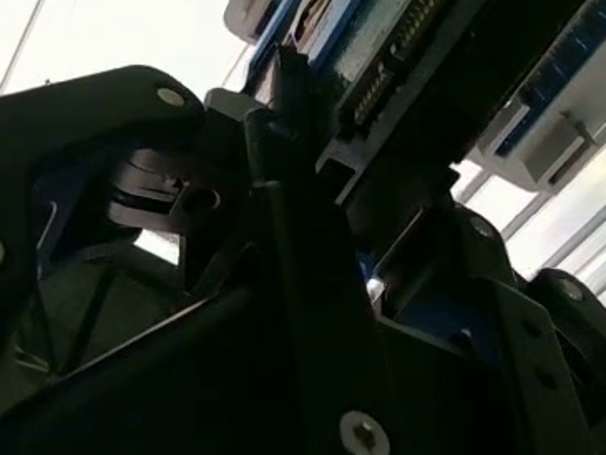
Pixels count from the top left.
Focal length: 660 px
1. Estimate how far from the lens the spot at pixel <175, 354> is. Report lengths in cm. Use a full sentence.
The distance between the lens and the spot at pixel <175, 354> is 7.4cm.
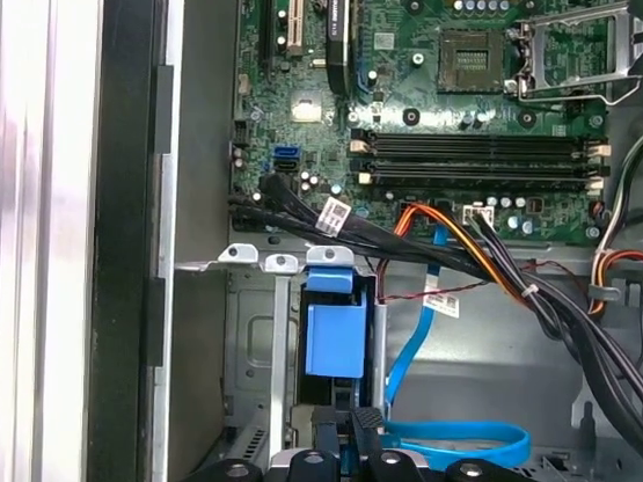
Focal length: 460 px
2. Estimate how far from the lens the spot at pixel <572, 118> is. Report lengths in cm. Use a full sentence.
The distance between the lens and the spot at pixel <572, 118> is 29.9cm.
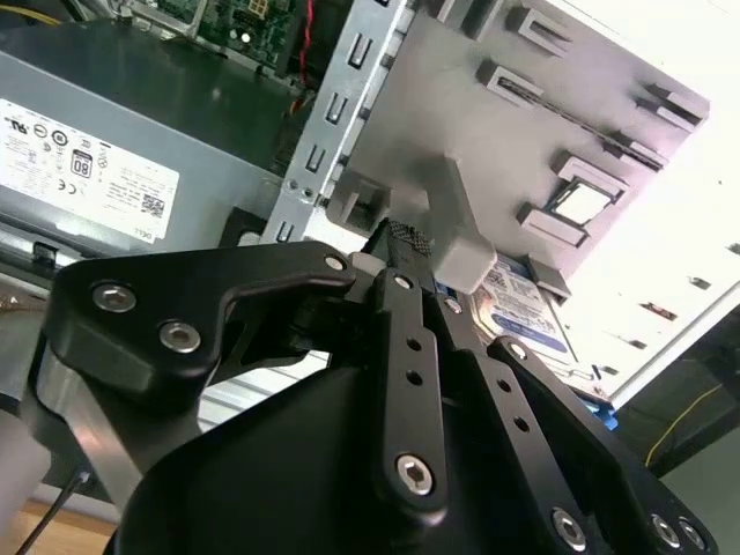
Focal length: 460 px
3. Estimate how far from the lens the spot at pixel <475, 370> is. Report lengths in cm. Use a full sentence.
The distance between the lens and the spot at pixel <475, 370> is 9.6cm.
